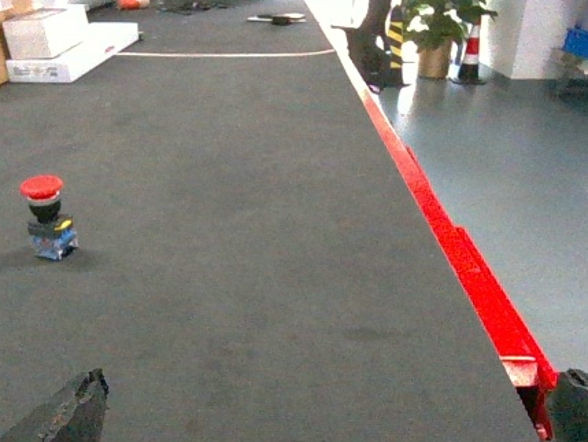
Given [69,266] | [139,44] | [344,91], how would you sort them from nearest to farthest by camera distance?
[69,266] → [344,91] → [139,44]

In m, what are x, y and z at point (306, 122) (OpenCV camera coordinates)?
(0.021, -0.170, 0.984)

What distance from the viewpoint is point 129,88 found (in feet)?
3.842

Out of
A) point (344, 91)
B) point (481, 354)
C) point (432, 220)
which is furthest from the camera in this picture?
point (344, 91)

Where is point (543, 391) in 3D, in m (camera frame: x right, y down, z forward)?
(0.191, 0.132, 0.421)

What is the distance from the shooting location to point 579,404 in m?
0.094

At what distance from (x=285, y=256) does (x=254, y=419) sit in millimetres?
225

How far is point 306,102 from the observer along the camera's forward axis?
3.569 ft

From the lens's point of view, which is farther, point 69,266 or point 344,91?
point 344,91

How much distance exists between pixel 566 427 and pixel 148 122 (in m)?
0.950

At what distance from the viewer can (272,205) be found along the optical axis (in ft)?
2.245

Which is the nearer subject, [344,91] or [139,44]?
[344,91]

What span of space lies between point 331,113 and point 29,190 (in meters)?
0.634

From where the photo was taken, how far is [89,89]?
1.155m

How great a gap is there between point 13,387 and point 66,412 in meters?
0.362

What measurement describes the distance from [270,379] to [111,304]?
0.558 ft

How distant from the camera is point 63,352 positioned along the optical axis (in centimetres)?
42.4

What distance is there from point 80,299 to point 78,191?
0.842 ft

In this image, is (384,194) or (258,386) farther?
(384,194)

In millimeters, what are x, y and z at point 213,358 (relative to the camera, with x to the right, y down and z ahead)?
(-63, 108, 423)

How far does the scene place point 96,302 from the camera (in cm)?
48.3

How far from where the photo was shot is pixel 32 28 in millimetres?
1175

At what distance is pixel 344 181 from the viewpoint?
754mm
